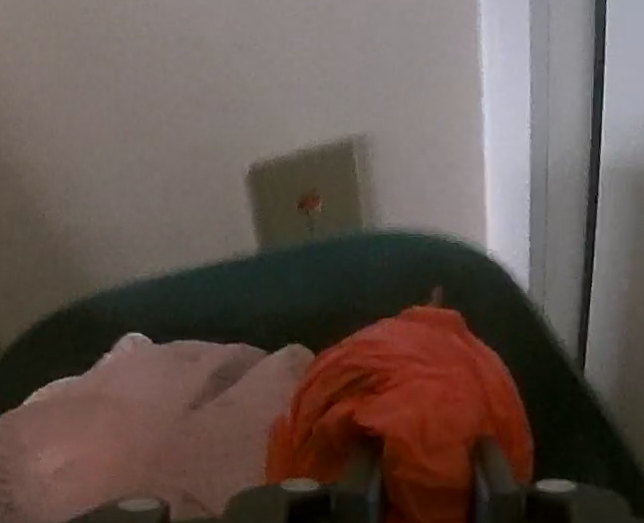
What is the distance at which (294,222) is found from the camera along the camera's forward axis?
0.604 m

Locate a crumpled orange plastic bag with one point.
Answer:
(418, 392)

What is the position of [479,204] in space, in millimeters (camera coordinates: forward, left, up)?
(647, -136, 50)

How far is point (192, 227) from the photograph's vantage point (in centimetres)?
57.9

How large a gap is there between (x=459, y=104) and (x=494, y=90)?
1.26 inches

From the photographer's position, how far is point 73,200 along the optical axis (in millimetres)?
539

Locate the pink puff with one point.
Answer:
[129, 421]

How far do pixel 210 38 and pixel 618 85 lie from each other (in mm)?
296

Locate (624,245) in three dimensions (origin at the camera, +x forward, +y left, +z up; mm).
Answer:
(569, -241, 14)

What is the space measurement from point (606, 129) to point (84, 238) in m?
0.408

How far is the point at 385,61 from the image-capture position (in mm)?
558

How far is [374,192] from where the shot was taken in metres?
0.614

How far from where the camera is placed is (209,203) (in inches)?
22.59

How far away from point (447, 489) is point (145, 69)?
0.448 meters

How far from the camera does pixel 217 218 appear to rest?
0.581 m

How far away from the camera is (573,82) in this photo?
53.3 centimetres
